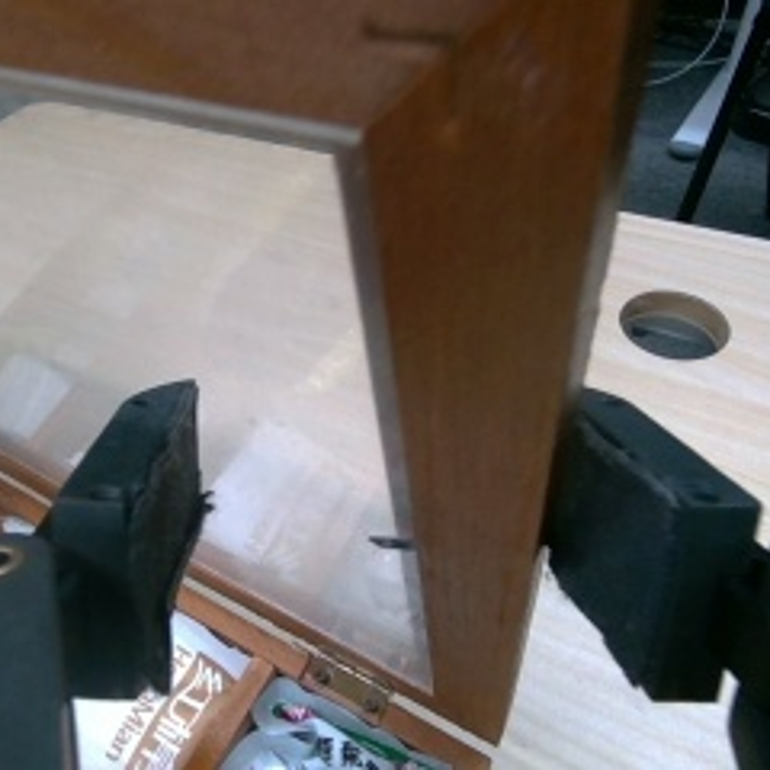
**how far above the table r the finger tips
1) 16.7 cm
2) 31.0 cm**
1)

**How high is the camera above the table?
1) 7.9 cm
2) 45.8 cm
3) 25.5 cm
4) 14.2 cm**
3)

